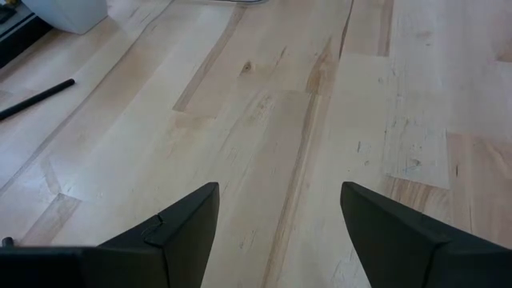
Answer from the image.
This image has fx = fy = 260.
The planar move that aligns the end effector with the white bottle is 22.8cm to the left and 9.8cm up.
The along-axis distance from the fingertips to the white bottle works out to 23.8cm.
